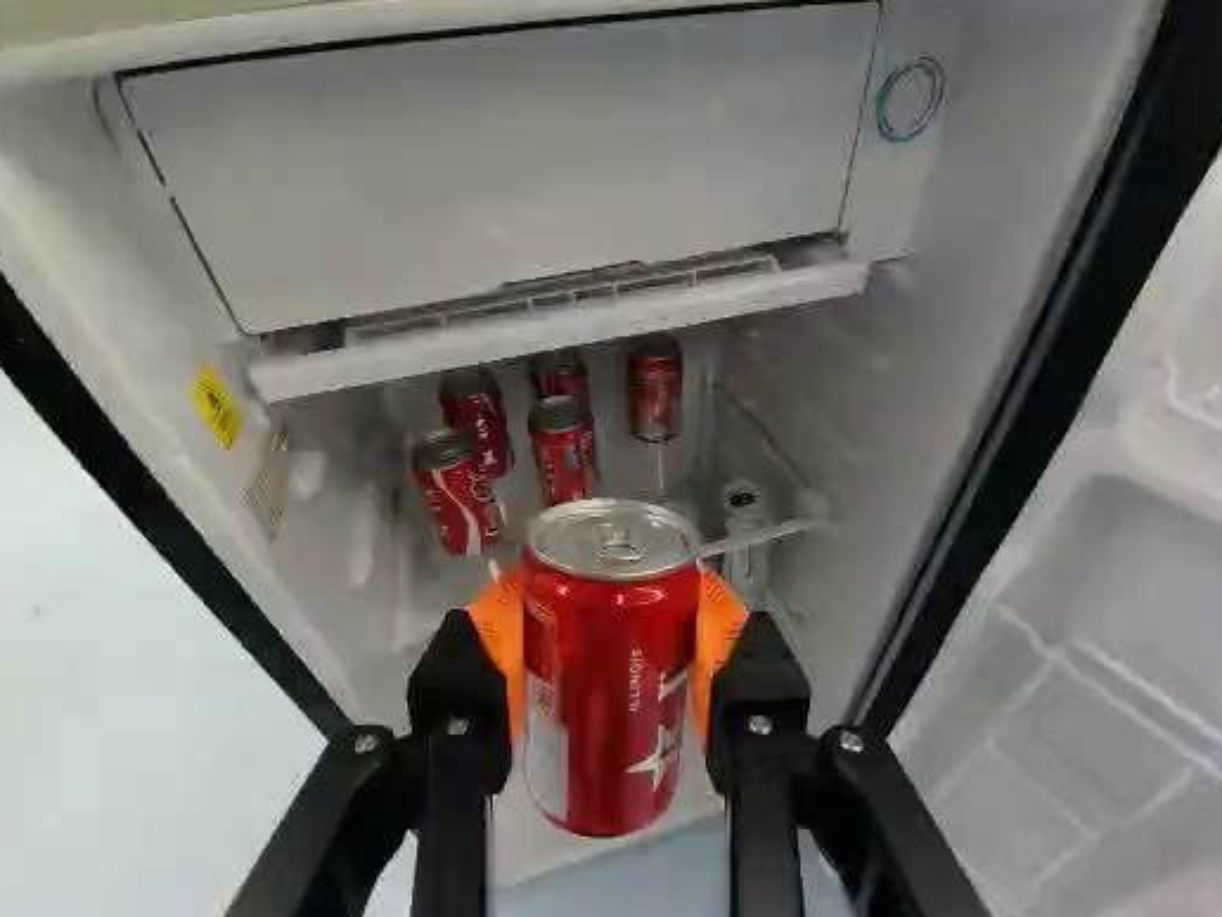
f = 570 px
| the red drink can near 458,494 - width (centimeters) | 5.3 |
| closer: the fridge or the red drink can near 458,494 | fridge |
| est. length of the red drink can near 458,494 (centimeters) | 11.8 |
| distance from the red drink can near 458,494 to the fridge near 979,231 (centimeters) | 40.1 |
